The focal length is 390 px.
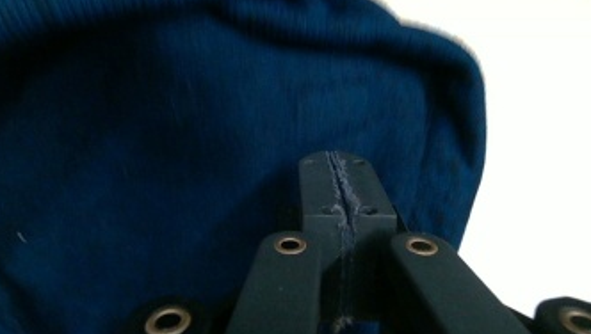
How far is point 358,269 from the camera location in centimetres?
8.3

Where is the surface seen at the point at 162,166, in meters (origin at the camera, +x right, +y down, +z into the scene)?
(-0.048, 0.000, 0.140)

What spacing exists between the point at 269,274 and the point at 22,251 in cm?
9.4

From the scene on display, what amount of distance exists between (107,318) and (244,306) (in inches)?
3.12

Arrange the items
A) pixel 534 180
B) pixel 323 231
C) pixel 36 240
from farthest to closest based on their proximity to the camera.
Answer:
pixel 534 180, pixel 36 240, pixel 323 231

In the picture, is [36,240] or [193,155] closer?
[36,240]

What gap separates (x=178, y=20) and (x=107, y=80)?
0.04 metres

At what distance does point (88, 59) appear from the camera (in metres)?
0.15

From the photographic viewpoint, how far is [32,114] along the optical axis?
0.449 ft

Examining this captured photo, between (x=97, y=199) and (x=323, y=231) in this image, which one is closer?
(x=323, y=231)

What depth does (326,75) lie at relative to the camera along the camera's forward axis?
16.2 centimetres

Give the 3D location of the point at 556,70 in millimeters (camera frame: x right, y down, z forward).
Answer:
(131, -49, 191)

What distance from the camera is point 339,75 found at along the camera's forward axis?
0.533ft

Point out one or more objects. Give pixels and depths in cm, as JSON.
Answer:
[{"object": "garment", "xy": [141, 125], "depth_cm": 14.3}]

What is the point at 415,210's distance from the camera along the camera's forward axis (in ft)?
0.47

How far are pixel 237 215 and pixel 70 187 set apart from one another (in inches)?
2.23

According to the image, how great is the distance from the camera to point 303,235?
3.03 inches

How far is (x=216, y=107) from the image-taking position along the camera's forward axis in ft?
0.49
